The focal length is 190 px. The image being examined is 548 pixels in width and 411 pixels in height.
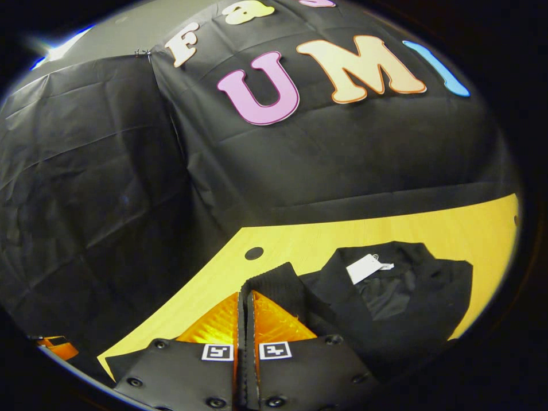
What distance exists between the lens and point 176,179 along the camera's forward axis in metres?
0.751

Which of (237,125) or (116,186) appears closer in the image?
(116,186)

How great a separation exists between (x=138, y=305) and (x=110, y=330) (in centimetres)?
18.0

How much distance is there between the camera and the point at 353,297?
25.2 cm

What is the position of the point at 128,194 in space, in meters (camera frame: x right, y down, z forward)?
(-0.515, -0.060, 0.537)

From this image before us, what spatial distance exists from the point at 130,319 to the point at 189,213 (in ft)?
1.926

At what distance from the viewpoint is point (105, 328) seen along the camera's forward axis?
300 mm

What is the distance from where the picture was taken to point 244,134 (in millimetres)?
671

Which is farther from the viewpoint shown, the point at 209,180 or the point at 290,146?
the point at 209,180

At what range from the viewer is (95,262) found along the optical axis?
0.374 m

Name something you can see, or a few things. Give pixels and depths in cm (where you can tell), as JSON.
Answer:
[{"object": "white tag", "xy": [364, 268], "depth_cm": 30.8}, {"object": "yellow wooden bench", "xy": [335, 243], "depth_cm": 41.6}, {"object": "garment", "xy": [393, 298]}]

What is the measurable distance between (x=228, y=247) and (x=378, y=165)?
572 mm

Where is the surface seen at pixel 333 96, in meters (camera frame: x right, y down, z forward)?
(0.212, -0.406, 0.504)

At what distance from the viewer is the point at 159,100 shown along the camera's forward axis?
0.685 metres

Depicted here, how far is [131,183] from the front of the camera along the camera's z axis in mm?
550

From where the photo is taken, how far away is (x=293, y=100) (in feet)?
1.832

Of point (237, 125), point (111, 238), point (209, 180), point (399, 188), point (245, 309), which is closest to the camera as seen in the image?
point (245, 309)

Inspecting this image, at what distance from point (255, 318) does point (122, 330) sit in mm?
716
